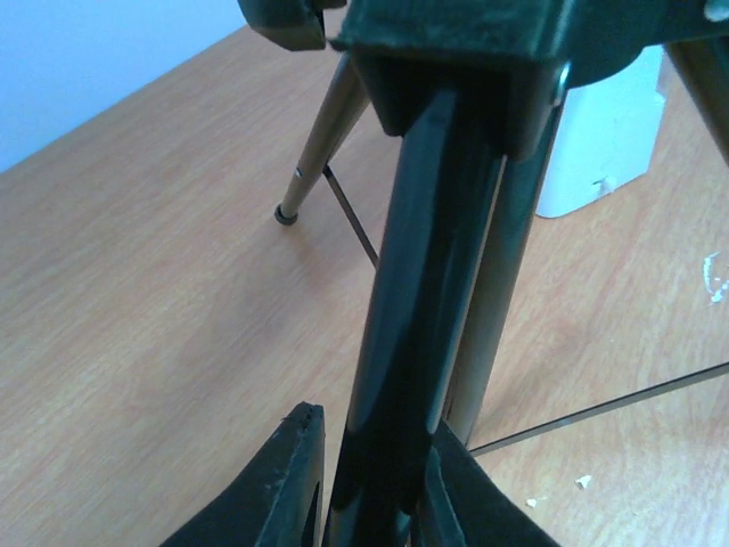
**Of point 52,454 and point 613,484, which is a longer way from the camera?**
point 52,454

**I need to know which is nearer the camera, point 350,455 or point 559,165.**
point 350,455

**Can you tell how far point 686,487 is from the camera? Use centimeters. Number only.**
22.5

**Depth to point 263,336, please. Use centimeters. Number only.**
31.1

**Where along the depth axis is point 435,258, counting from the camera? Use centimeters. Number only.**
5.9

